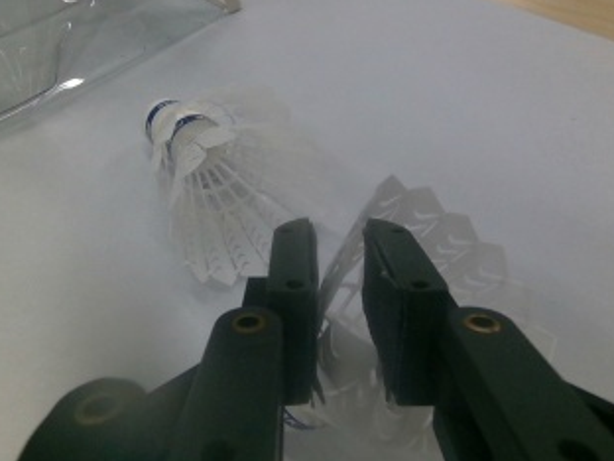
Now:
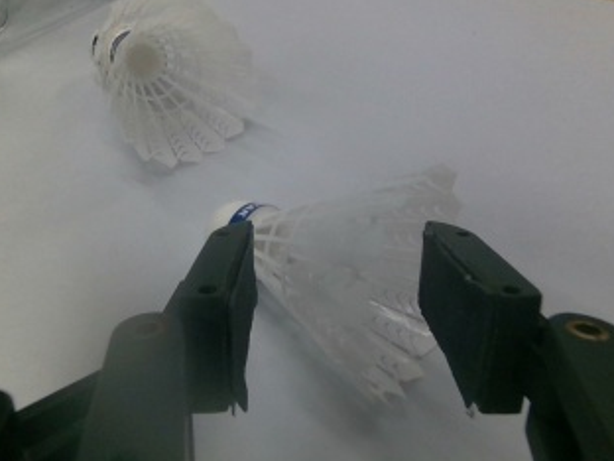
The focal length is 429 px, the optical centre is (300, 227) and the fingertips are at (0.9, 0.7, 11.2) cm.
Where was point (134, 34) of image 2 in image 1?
[200, 121]
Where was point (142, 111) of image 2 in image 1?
[199, 209]
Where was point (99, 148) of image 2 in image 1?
[150, 247]
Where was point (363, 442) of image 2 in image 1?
out of view
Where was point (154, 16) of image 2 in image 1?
[223, 104]
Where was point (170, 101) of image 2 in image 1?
[229, 195]
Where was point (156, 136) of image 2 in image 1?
[214, 243]
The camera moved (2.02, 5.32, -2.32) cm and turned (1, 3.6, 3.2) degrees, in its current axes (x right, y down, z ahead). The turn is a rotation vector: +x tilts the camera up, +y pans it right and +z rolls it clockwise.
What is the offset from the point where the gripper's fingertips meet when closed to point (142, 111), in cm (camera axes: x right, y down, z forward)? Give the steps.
Match in image 1: (199, 209)
Lens distortion: small
Without the rotation = (199, 209) rotated by (-1, -3.6, -3.2) degrees = (169, 223)
Disparity in y = 223 − 111 = 112 px
Pixels from centre = 223 − 227 = -4 px
Depth = (focal length × move down − pixels from centre × move ahead) / disparity = (429 × 5.32 − (-4) × (-2.32)) / 112 = (2282.28 − 9.28) / 112 = 2273 / 112 = 20.3 cm
Right of the camera = (x − centre x) × depth / focal length = (142 − 300) × 20.3 / 429 = -7.5 cm
Down from the camera = (y − centre y) × depth / focal length = (111 − 227) × 20.3 / 429 = -5.5 cm
Offset = (right, down, depth) − fingertips = (-7.5, -5.5, 20.3) − (0.9, 0.7, 11.2) = (-8.4, -6.2, 9.1) cm
Between the fingers? no
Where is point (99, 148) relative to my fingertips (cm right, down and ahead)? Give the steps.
Match in image 1: (150, 247)
Lens distortion: small
Without the rotation = (150, 247) rotated by (-1, -3.6, -3.2) degrees = (120, 264)
Disparity in y = 264 − 148 = 116 px
Pixels from centre = 264 − 227 = 37 px
Depth = (focal length × move down − pixels from centre × move ahead) / disparity = (429 × 5.32 − 37 × (-2.32)) / 116 = (2282.28 − (-85.84)) / 116 = 2368.12 / 116 = 20.4 cm
Right of the camera = (x − centre x) × depth / focal length = (99 − 300) × 20.4 / 429 = -9.6 cm
Down from the camera = (y − centre y) × depth / focal length = (148 − 227) × 20.4 / 429 = -3.8 cm
Offset = (right, down, depth) − fingertips = (-9.6, -3.8, 20.4) − (0.9, 0.7, 11.2) = (-10.5, -4.5, 9.2) cm
Between the fingers? no
